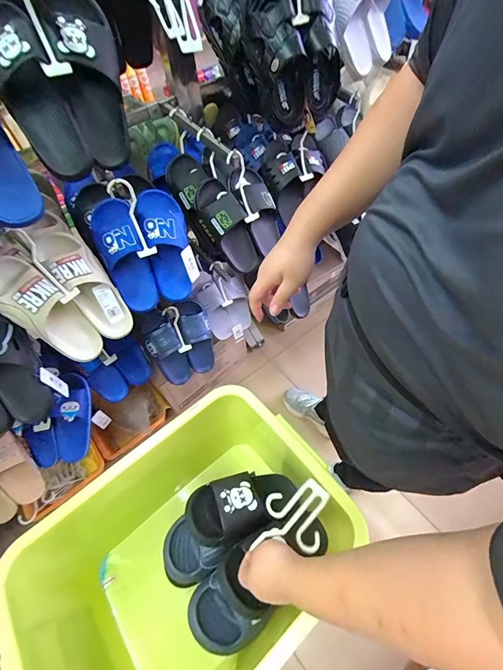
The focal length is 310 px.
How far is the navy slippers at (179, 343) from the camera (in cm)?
100.6
